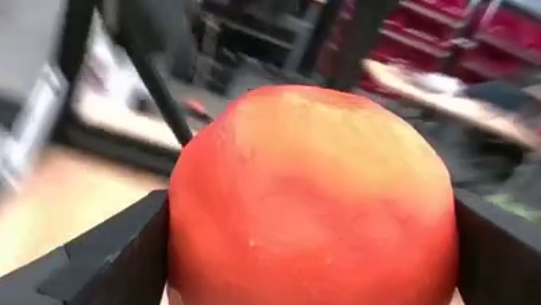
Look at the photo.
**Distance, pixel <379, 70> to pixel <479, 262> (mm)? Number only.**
2770

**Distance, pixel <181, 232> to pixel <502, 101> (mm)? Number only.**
3446

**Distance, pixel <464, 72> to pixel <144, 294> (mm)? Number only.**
4478

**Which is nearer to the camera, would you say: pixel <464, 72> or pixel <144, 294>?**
pixel <144, 294>

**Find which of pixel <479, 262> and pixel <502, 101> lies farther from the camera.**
pixel <502, 101>

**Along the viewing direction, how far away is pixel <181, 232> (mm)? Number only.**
93

